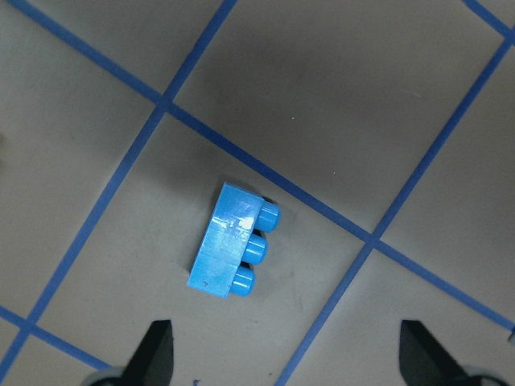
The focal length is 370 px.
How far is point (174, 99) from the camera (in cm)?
34.1
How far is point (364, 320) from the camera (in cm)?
36.6
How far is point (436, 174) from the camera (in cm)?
35.9
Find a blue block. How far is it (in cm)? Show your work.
Position in the image: (231, 243)
Edges: (215, 295), (254, 195)
Size in the image = sqrt((254 - 215)^2 + (295 - 195)^2) = 107 px
True size: about 9.4 cm
Distance from the camera = focal length * true size / size in the image = 370 * 9.4 / 107 = 32.5 cm
